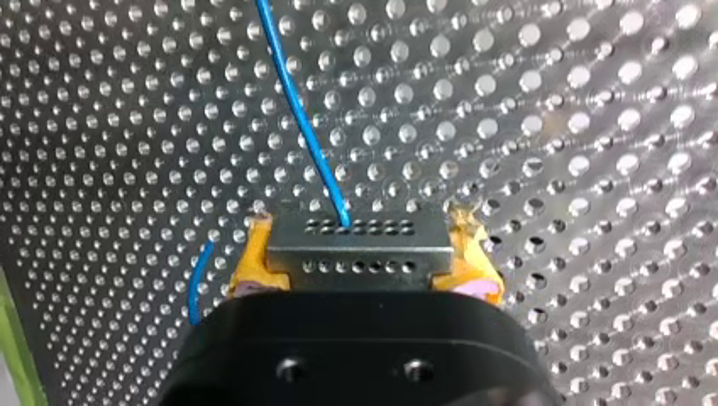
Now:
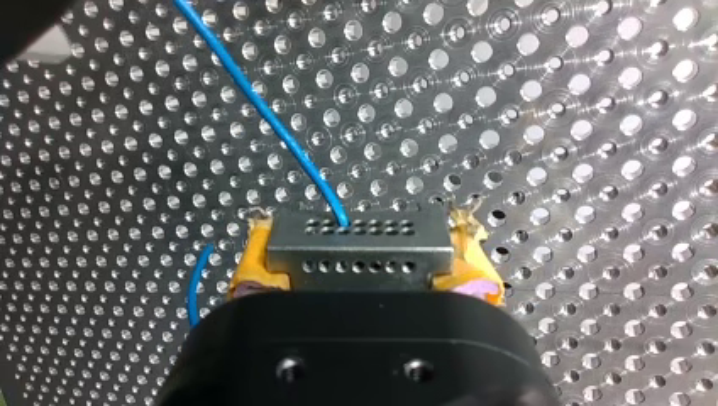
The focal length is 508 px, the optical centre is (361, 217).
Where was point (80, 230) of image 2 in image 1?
[140, 254]
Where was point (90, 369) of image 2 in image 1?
[138, 386]
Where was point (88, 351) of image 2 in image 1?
[138, 368]
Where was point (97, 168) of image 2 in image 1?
[162, 196]
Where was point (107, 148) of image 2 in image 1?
[174, 177]
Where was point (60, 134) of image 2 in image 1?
[126, 160]
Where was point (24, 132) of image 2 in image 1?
[89, 155]
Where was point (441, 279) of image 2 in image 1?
on the gripper
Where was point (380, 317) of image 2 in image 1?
on the gripper
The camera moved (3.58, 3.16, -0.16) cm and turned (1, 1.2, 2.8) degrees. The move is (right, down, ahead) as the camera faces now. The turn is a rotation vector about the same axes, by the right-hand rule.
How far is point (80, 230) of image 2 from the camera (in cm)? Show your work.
Match in image 1: (140, 254)
Lens distortion: small
Without the rotation = (140, 254) rotated by (-1, -1.2, -2.8) degrees = (129, 274)
Shift in x = 129 - 80 = 49 px
Pixels from centre = 129 - 361 = -232 px
Depth = (focal length · move right - pixels from centre · move ahead) / shift = (508 · 3.58 - (-232) · (-0.16)) / 49 = (1818.64 - 37.12) / 49 = 1781.52 / 49 = 36.4 cm
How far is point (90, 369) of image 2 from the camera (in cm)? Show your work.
Match in image 1: (138, 386)
Lens distortion: small
Without the rotation = (138, 386) rotated by (-1, -1.2, -2.8) degrees = (133, 409)
Shift in x = 133 - 90 = 43 px
Pixels from centre = 133 - 361 = -228 px
Depth = (focal length · move right - pixels from centre · move ahead) / shift = (508 · 3.58 - (-228) · (-0.16)) / 43 = (1818.64 - 36.48) / 43 = 1782.16 / 43 = 41.4 cm
